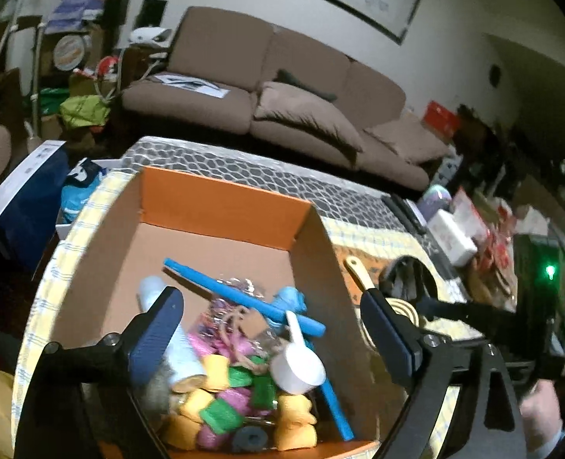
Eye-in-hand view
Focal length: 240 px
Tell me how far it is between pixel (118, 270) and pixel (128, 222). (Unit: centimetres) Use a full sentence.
In the real scene, pixel (118, 270) and pixel (128, 222) are separated by 5.9 cm, point to point.
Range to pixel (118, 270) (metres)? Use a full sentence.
Pixel (118, 270) lies at roughly 0.229 m from the camera.
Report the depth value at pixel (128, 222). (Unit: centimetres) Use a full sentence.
The depth of pixel (128, 222) is 24.7 cm.
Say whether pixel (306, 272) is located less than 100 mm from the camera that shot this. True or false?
false
